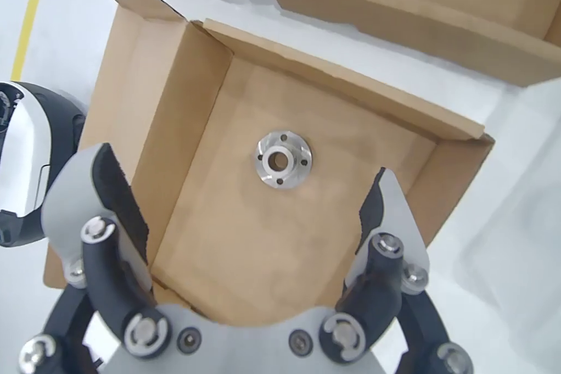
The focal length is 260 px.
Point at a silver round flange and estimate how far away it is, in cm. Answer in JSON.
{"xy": [283, 155], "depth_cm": 25.1}
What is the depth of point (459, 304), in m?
0.211
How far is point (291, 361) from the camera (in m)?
0.055
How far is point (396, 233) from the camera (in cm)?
8.6
